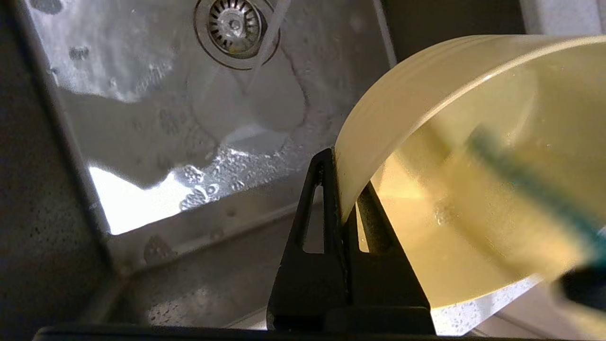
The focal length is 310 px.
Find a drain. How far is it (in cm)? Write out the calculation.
Pixel: (230, 22)
Edge pixels: (196, 35), (262, 35)
Apparent size = 262 − 196 = 66 px
True size ≈ 9.3 cm
Depth = focal length × true size ÷ apparent size = 310 × 9.3 ÷ 66 = 43.7 cm
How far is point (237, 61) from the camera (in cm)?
44.0
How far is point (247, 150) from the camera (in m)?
0.450
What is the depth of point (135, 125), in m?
0.393
